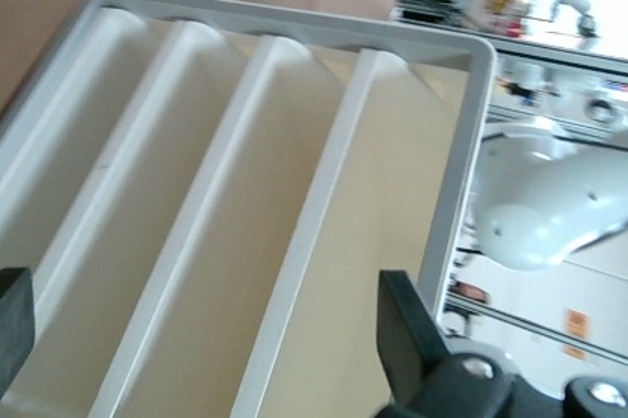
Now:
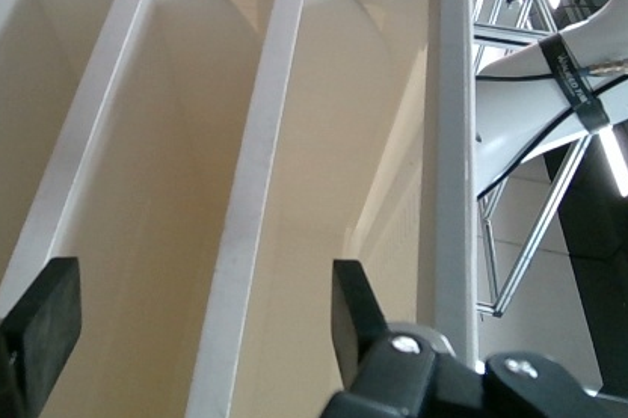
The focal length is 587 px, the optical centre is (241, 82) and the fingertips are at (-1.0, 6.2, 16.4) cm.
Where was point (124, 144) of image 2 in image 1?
[247, 165]
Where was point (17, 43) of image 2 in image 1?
[184, 90]
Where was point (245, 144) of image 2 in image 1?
[316, 177]
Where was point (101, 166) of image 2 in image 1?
[231, 179]
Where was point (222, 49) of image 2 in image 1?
[324, 99]
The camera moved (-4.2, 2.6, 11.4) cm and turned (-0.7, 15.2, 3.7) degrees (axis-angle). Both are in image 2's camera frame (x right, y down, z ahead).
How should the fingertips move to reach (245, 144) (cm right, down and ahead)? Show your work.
Same point in image 1: (316, 177)
Lens distortion: small
Corrected for the turn = (316, 177) rotated by (0.7, -15.2, -3.7) degrees = (165, 170)
Disparity in x = 165 - 245 = -80 px
Pixels from centre = 165 - 241 = -76 px
Depth = (focal length · move right - pixels from centre · move ahead) / disparity = (587 · (-4.2) - (-76) · 11.4) / (-80) = (-2465.4 - (-866.4)) / (-80) = -1599 / (-80) = 20.0 cm
Right of the camera = (x - centre x) · depth / focal length = (245 - 241) · 20.0 / 587 = 0.1 cm
Down from the camera = (y - centre y) · depth / focal length = (144 - 82) · 20.0 / 587 = 2.1 cm
Offset = (right, down, depth) - fingertips = (0.1, 2.1, 20.0) - (-1.0, 6.2, 16.4) = (1.1, -4.1, 3.6) cm
Would closing now pinch that exact spot? no
